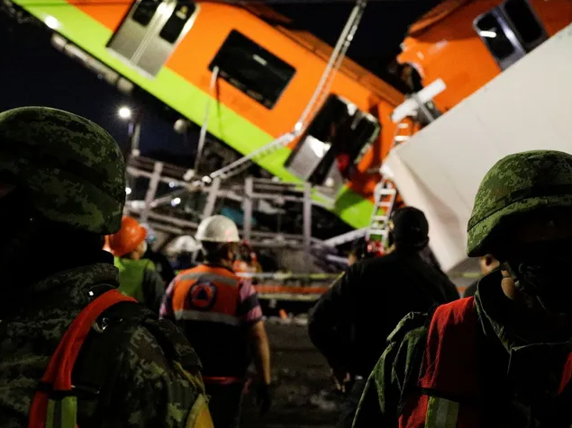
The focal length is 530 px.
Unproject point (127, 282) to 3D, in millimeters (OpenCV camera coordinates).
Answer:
(-1248, 542, 4309)

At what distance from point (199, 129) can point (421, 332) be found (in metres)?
9.15

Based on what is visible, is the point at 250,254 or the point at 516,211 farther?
the point at 250,254

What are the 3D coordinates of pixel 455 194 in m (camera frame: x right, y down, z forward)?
(1.99, -0.23, 6.17)

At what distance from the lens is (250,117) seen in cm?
974

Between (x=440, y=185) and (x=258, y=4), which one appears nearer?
(x=440, y=185)

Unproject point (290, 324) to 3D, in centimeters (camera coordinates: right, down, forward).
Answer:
(6, 142, 696)

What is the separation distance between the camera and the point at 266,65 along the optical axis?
31.7 ft

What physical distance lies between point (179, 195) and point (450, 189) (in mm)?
5136

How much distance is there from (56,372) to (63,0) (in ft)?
33.0

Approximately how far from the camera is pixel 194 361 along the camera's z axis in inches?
51.4

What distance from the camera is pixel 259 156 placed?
381 inches

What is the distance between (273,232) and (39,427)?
896 cm

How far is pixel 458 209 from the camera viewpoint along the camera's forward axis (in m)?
6.19

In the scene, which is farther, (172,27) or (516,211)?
(172,27)

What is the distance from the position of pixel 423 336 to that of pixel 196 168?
8.56 meters

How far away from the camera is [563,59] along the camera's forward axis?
18.7ft

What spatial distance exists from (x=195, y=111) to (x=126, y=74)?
1386mm

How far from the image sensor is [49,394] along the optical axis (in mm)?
1103

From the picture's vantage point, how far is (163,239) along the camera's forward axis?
9756 millimetres

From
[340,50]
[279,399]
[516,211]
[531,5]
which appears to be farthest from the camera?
[340,50]

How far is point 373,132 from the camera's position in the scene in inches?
368

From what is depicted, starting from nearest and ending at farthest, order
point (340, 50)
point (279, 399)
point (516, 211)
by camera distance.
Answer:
point (516, 211)
point (279, 399)
point (340, 50)
